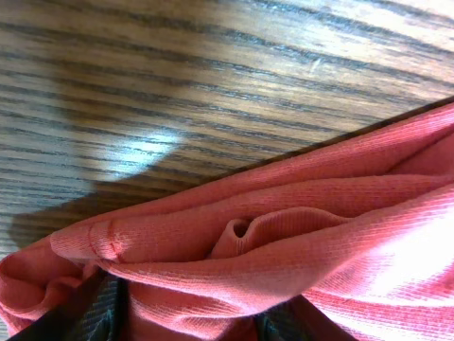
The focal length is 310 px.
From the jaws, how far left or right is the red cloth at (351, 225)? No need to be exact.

3 centimeters right

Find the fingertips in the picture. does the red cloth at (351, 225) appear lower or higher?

higher

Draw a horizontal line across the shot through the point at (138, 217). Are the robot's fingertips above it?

no

